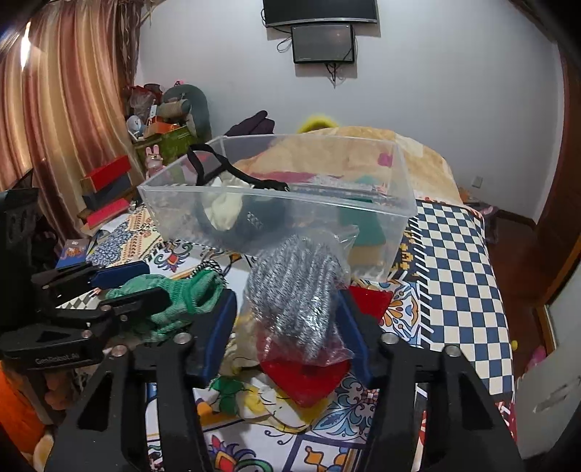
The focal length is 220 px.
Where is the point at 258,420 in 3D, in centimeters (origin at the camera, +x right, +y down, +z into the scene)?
(-1.5, 10.5, 9.9)

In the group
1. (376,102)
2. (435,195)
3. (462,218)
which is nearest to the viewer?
(462,218)

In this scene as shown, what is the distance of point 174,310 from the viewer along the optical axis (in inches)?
5.06

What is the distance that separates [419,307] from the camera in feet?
0.488

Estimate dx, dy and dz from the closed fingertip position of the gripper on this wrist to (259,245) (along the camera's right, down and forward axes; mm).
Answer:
(-22, -32, 66)

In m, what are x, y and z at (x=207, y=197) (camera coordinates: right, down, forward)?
(-0.062, -0.035, 0.174)

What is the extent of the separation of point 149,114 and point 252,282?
202.7 centimetres

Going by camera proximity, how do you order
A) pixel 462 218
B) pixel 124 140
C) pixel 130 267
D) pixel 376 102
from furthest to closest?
1. pixel 124 140
2. pixel 376 102
3. pixel 462 218
4. pixel 130 267

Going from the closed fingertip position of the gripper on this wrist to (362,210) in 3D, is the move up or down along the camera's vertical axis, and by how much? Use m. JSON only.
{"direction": "up", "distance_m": 0.055}

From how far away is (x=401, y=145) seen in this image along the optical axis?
0.670 metres

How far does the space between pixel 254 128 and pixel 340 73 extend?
0.820 metres

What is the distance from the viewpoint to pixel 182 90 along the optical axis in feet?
4.549

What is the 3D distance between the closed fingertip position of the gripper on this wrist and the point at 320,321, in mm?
40

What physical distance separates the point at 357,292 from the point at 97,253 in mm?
353

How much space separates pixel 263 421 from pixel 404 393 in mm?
93

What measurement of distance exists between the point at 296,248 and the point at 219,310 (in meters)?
0.053

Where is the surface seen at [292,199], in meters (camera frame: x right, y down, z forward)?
(0.006, -0.027, 0.145)

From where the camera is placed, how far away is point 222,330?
0.087 metres

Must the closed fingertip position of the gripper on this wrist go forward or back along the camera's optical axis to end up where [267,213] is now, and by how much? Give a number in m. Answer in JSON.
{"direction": "forward", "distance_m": 0.034}

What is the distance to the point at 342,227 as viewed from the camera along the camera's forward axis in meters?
0.146

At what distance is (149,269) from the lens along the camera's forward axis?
18.1 centimetres

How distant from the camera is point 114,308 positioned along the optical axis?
10.7 centimetres

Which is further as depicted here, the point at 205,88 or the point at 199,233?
the point at 205,88

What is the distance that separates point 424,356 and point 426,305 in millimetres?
104

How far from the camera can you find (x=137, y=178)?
1.483m

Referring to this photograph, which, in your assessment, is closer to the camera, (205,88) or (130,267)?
(130,267)

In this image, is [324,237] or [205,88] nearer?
[324,237]
